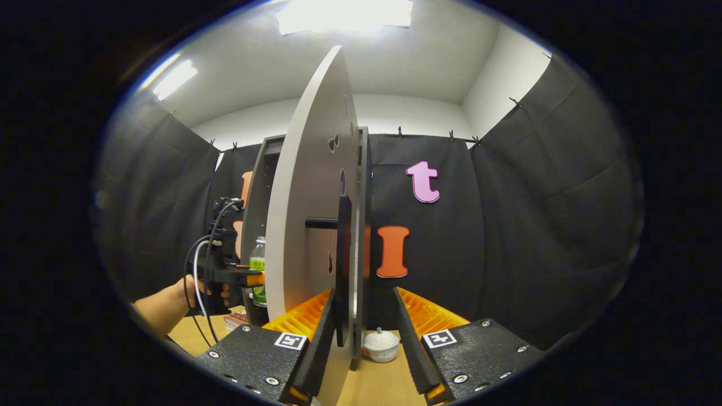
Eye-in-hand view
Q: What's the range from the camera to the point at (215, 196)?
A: About 75 cm
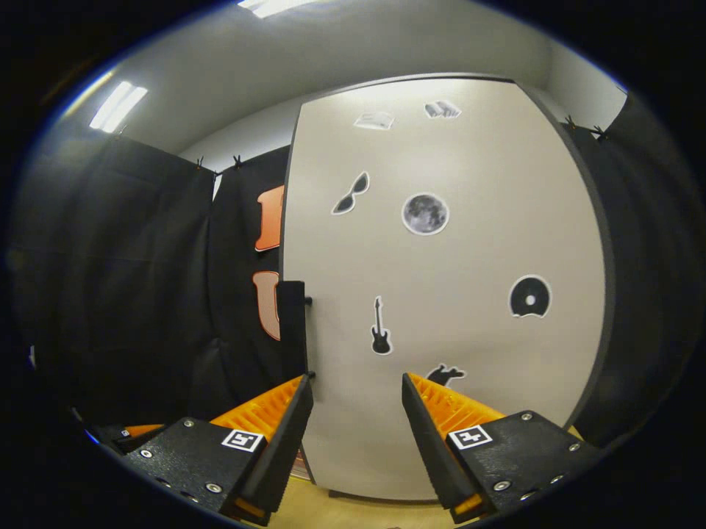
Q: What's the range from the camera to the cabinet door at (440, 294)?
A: About 16 cm
